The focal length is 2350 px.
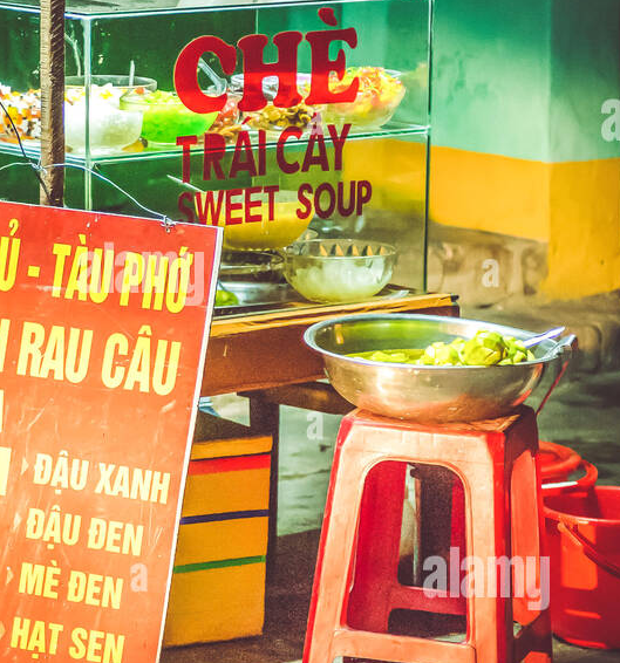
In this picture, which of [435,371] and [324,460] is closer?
[435,371]

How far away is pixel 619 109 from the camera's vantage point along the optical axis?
10.1 m

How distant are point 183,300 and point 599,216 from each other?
479 cm

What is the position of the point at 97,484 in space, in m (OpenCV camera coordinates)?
(-0.51, 0.37, 5.60)

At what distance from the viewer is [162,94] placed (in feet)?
20.7

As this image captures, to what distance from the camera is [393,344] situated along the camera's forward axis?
627 cm

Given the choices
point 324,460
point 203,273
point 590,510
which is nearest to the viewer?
point 203,273

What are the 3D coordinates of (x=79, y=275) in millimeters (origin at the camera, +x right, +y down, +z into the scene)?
(-558, -135, 5674)

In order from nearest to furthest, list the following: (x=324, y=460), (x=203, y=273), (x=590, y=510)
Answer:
(x=203, y=273), (x=590, y=510), (x=324, y=460)

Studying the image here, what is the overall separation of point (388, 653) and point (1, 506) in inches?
39.9

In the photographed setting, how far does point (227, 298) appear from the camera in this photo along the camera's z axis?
642 cm

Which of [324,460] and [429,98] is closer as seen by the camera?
[429,98]

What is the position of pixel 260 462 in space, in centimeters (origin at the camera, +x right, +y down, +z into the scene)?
(-13, 35, 631)

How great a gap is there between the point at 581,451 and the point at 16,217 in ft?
10.8

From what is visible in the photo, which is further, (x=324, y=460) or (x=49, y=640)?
(x=324, y=460)

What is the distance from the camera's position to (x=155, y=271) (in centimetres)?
560

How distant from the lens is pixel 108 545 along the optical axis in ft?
18.3

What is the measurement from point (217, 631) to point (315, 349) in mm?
902

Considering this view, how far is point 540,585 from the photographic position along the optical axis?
5.90 metres

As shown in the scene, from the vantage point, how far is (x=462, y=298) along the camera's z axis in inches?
397

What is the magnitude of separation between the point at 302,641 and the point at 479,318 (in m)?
3.60

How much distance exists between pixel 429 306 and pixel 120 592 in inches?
59.2

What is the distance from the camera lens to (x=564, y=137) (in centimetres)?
991
